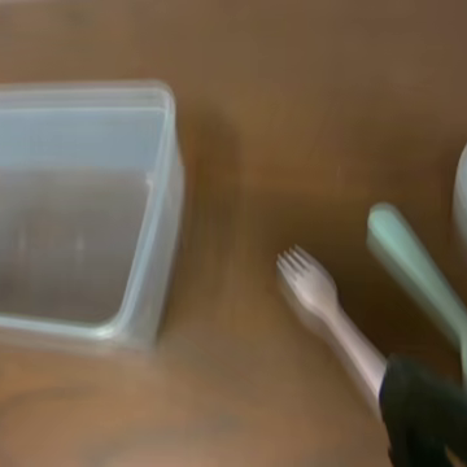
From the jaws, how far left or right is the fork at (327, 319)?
Lining my fingers up with the fork at (327, 319) takes a sideways move of 0.109 m right.

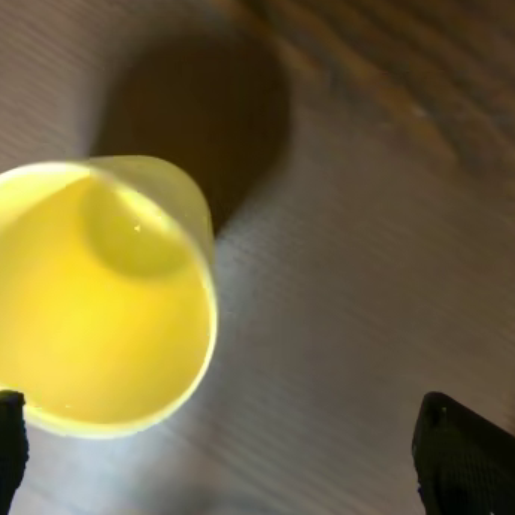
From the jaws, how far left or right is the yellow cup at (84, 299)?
Lining my fingers up with the yellow cup at (84, 299) takes a sideways move of 0.048 m left.

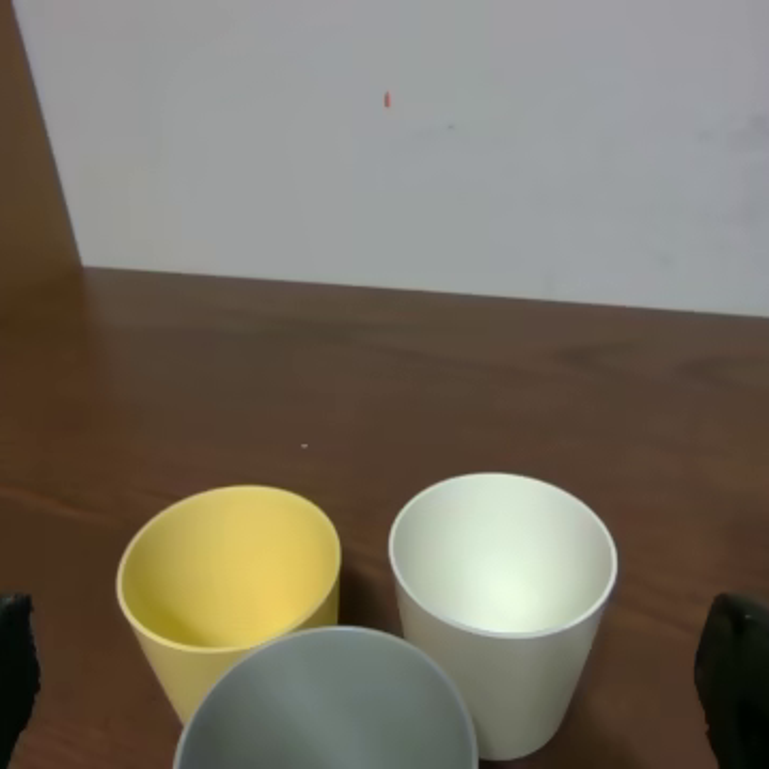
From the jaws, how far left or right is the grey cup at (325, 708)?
Lining my fingers up with the grey cup at (325, 708) takes a sideways move of 0.010 m left.

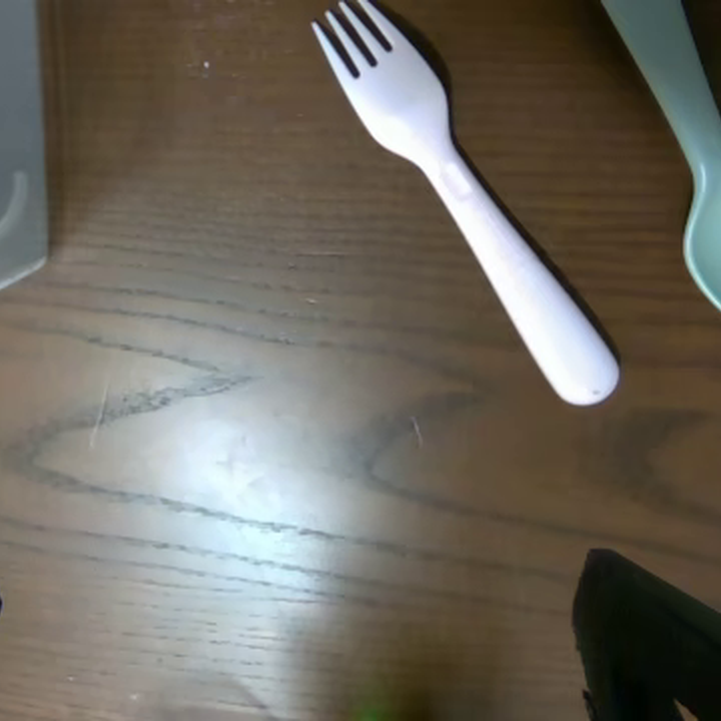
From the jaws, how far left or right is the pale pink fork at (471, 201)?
Lining my fingers up with the pale pink fork at (471, 201) takes a sideways move of 0.064 m right.

